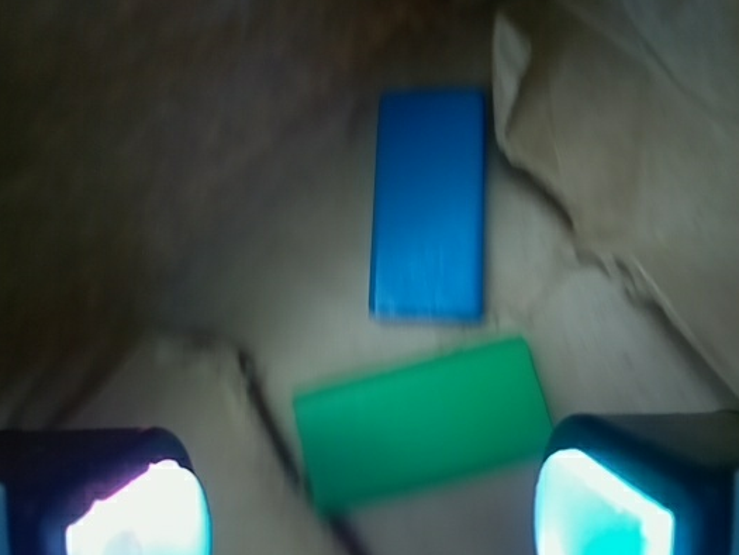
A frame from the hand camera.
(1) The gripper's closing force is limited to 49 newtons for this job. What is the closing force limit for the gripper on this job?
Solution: The closing force limit is 49 newtons.
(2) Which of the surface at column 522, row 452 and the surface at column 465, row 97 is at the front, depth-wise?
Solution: The surface at column 522, row 452
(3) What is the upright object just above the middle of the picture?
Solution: A blue rectangular block
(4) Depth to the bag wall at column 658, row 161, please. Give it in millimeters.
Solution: 125 mm
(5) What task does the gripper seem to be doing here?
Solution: Reaching to pick up a block
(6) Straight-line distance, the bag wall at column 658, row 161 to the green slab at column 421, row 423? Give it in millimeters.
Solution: 95 mm
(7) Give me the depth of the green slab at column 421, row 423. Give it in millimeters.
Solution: 112 mm
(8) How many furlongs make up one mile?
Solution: There are eight furlongs in one mile.
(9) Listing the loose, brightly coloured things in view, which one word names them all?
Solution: Blocks
